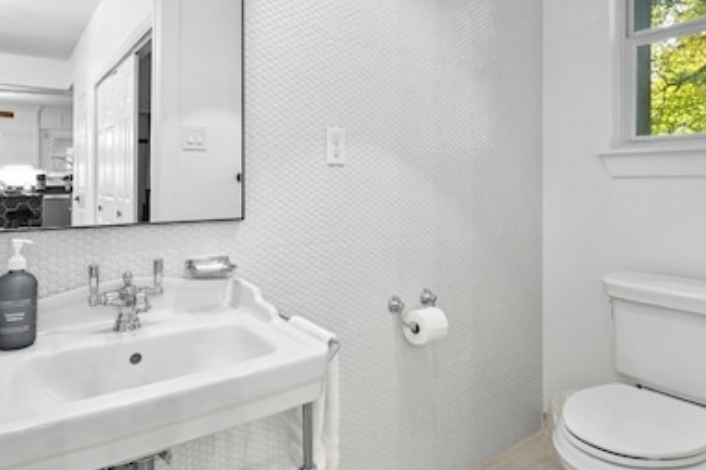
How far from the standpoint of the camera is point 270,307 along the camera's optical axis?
125 cm

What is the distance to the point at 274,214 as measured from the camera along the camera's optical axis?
4.80 ft

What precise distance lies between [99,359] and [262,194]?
23.6 inches

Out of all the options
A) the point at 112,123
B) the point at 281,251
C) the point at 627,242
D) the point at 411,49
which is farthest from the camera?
the point at 627,242

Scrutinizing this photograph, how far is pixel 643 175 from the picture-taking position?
202 centimetres

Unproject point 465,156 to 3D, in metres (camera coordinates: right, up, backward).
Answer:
(0.43, 0.31, -1.97)

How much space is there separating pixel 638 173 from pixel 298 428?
160 centimetres

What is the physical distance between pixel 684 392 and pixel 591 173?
2.81 feet

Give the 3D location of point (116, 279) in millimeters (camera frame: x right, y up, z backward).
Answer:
(-577, -105, -1208)

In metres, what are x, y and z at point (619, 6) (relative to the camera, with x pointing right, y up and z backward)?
(1.07, 0.93, -2.07)

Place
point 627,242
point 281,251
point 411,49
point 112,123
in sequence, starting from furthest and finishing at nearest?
point 627,242 > point 411,49 > point 281,251 > point 112,123

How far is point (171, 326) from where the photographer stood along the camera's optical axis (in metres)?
1.18

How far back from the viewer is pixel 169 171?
1282 mm

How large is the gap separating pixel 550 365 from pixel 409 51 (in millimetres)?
1506

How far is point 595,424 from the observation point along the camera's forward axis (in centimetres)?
155

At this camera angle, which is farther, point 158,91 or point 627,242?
point 627,242

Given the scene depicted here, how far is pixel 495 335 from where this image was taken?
2.16m

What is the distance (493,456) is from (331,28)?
178 cm

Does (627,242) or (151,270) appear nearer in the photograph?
(151,270)

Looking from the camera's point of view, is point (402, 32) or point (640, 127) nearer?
point (402, 32)

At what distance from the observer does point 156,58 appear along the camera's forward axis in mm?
1246

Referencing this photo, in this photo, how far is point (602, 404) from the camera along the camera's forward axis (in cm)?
166

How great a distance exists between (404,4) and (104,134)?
110 centimetres
